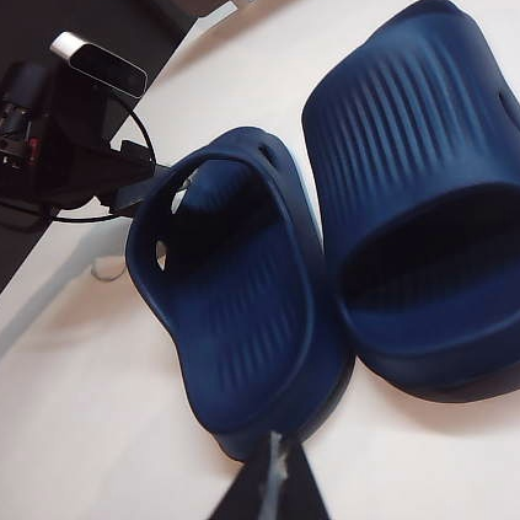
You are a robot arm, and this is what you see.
Query: With a tolerance of 3.4 centimeters, is the gripper pointed at the slipper at <459, 248>?
Result: No
Query: how far till the fingertips are even with the slipper at <459, 248>
Roughly is fine.
Result: Roughly 13 centimeters ahead of the tips.
